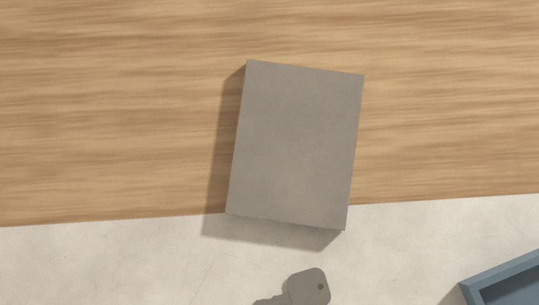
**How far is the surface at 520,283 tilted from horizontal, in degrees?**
About 0 degrees

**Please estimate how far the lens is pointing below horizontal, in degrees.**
About 85 degrees

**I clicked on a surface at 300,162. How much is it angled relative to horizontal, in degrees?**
About 0 degrees

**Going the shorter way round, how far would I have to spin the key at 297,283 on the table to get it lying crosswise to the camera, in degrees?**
About 17 degrees

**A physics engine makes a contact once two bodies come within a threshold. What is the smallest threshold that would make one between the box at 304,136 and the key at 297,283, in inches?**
About 1.1in

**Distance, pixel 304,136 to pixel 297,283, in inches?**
About 3.9in

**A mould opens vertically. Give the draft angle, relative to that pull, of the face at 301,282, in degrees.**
About 90 degrees

